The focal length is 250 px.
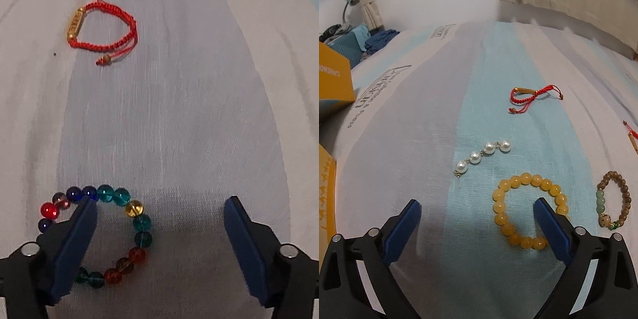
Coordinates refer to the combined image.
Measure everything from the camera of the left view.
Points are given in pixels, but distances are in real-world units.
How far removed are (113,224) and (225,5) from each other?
0.228 metres

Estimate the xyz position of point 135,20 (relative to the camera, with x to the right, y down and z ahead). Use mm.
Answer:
(-20, -114, 181)

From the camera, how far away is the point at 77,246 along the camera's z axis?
91mm

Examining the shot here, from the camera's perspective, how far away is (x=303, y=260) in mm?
70

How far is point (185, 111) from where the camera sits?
161 mm

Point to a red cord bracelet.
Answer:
(100,28)

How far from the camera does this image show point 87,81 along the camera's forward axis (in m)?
0.162

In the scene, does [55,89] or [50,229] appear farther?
[55,89]

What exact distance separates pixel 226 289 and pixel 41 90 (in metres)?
0.179

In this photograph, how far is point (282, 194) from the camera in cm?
14.7

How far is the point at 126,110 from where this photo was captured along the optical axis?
0.516ft

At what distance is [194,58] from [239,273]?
0.154 metres

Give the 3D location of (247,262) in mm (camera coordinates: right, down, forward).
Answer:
(33, 40, 85)

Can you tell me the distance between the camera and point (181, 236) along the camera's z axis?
0.445 feet

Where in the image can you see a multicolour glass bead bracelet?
(134, 223)

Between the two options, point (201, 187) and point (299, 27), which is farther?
point (299, 27)

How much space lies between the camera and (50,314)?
0.113 meters

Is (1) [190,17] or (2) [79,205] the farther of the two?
(1) [190,17]

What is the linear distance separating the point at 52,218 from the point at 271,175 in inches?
5.45
